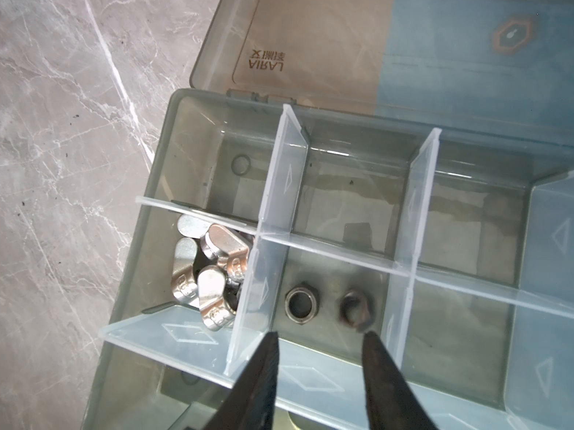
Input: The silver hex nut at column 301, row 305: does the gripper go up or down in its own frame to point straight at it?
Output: down
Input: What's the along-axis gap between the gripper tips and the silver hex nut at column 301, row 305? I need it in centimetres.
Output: 5 centimetres
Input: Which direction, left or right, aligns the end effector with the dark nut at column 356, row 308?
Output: right
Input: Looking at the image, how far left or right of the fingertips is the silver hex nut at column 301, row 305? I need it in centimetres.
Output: 1 centimetre left
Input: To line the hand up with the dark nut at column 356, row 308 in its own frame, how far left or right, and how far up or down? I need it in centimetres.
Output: right 3 centimetres, then down 4 centimetres
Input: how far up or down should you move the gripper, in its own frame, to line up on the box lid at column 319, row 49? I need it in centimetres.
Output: up 10 centimetres
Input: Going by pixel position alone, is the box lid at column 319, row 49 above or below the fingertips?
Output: above
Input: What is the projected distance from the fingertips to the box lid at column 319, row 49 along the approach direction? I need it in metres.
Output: 0.16 metres
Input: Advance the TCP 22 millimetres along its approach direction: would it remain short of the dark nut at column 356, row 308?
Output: yes
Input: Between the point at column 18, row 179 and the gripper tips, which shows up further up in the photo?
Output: the point at column 18, row 179
